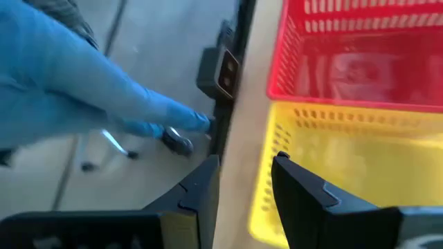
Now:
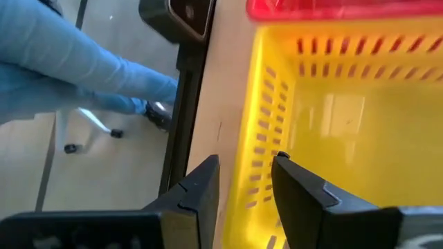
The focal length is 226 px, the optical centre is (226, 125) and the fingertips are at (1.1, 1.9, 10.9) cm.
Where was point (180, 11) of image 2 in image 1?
[221, 82]
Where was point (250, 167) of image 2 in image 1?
[264, 184]
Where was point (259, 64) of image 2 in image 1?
[272, 122]
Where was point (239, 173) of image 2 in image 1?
[257, 189]
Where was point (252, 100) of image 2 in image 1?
[266, 142]
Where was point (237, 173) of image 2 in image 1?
[255, 190]
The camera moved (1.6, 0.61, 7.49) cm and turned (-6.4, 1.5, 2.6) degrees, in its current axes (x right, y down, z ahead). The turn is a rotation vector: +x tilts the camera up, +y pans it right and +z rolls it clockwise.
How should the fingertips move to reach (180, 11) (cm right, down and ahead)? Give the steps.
Match in image 1: (221, 82)
Lens distortion: small
Without the rotation = (221, 82) rotated by (6.4, -1.5, -2.6) degrees = (212, 56)
Shift in y = 56 - 11 = 45 px
Pixels from centre = 56 - 125 = -69 px
Depth = (focal length * move down - pixels from centre * move ahead) / shift = (226 * 0.61 - (-69) * 7.49) / 45 = (137.86 - (-516.81)) / 45 = 654.67 / 45 = 14.5 cm
Right of the camera = (x - centre x) * depth / focal length = (180 - 226) * 14.5 / 226 = -3.0 cm
Down from the camera = (y - centre y) * depth / focal length = (11 - 125) * 14.5 / 226 = -7.3 cm
From the fingertips = (right, down, depth) - fingertips = (-3.0, -7.3, 14.5) - (1.1, 1.9, 10.9) = (-4.1, -9.2, 3.6) cm
Would the fingertips close on that exact spot? no
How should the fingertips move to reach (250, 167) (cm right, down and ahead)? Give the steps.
Match in image 1: (264, 184)
Lens distortion: small, but the parallax is too slight for a reliable depth
Estimated depth: about 11.2 cm
Right of the camera = (x - centre x) * depth / focal length = (250 - 226) * 11.2 / 226 = 1.2 cm
Down from the camera = (y - centre y) * depth / focal length = (167 - 125) * 11.2 / 226 = 2.1 cm
From the fingertips = (right, down, depth) - fingertips = (1.2, 2.1, 11.2) - (1.1, 1.9, 10.9) = (0.1, 0.2, 0.3) cm
Would the fingertips close on that exact spot? yes
